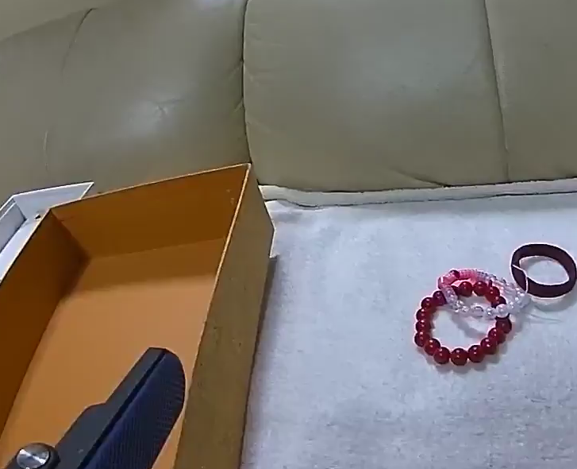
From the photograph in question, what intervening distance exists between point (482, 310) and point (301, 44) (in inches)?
12.11

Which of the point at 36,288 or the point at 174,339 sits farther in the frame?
the point at 36,288

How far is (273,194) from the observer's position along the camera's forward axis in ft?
1.499

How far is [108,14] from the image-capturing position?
1.838 feet

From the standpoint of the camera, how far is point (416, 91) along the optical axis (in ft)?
1.286

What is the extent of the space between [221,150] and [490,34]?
11.23 inches

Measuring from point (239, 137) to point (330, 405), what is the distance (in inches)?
12.59

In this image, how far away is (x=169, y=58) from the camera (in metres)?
0.501

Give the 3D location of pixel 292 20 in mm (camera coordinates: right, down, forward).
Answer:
(-2, -212, 455)

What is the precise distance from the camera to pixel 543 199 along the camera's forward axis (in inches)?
14.12

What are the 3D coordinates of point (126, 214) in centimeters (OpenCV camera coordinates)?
(-13.7, -1.6, 39.4)

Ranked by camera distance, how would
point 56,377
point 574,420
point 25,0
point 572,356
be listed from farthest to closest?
1. point 25,0
2. point 56,377
3. point 572,356
4. point 574,420

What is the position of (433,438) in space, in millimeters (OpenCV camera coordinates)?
(67, 101, 217)

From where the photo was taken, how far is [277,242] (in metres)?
0.393

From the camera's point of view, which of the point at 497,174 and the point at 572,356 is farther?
the point at 497,174

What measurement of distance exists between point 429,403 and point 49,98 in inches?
21.24

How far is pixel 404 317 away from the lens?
0.953 feet

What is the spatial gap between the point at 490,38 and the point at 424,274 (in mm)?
213

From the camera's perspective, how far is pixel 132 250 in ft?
1.367

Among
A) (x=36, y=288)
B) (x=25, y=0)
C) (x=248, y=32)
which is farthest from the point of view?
(x=25, y=0)

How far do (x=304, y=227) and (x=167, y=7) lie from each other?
0.331 meters

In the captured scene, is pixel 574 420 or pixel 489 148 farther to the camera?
pixel 489 148

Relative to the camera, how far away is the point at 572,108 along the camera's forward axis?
346mm
